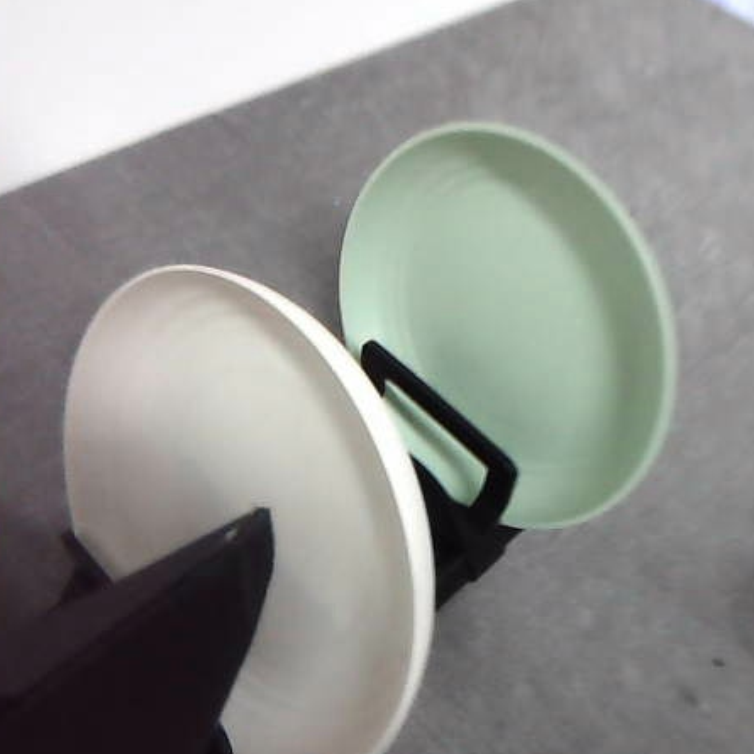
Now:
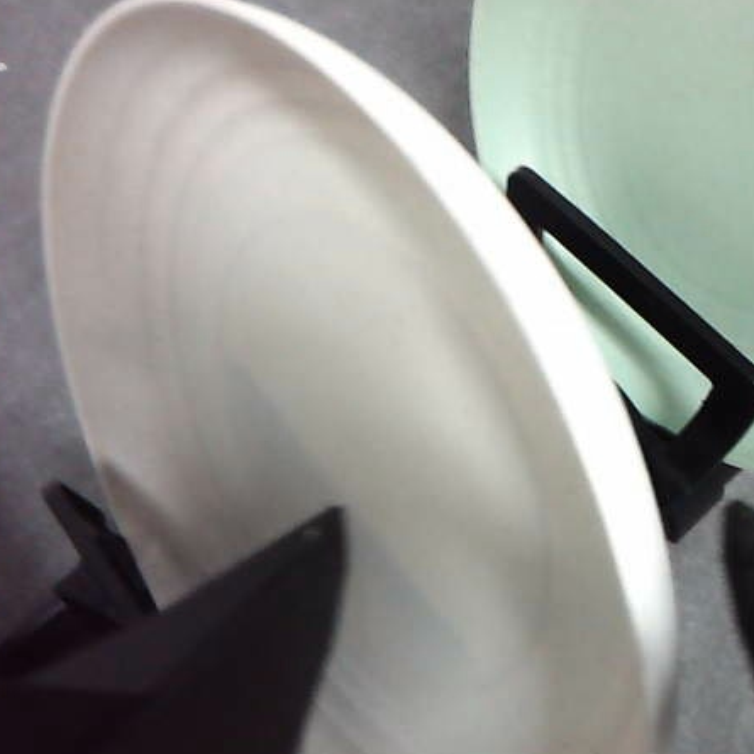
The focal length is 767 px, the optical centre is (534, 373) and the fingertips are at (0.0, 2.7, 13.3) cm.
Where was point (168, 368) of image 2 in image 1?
[138, 464]
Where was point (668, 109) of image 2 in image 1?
[458, 307]
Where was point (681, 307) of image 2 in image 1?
[465, 423]
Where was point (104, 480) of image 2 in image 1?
[81, 537]
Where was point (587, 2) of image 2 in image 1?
[411, 244]
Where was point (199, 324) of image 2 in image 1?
[167, 433]
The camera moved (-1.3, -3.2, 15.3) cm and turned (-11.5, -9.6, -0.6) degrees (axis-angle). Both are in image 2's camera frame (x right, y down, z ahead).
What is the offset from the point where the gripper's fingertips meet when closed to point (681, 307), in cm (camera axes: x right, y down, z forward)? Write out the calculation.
Same point in image 1: (465, 423)
Lens distortion: small
Without the rotation = (465, 423) rotated by (11.5, 9.6, 0.6) degrees = (595, 268)
Parallax in x = 595 - 681 = -86 px
Pixels from centre = 595 - 534 = 61 px
Depth = (focal length · move right - pixels from centre · move ahead) / parallax = (767 · (-1.3) - 61 · 15.3) / (-86) = (-997.1 - 933.3) / (-86) = -1930.4 / (-86) = 22.4 cm
Right of the camera = (x - centre x) · depth / focal length = (681 - 534) · 22.4 / 767 = 4.3 cm
Down from the camera = (y - centre y) · depth / focal length = (307 - 373) · 22.4 / 767 = -1.9 cm
From the fingertips = (right, down, depth) - fingertips = (4.3, -1.9, 22.4) - (0.0, 2.7, 13.3) = (4.3, -4.6, 9.1) cm
Between the fingers? no
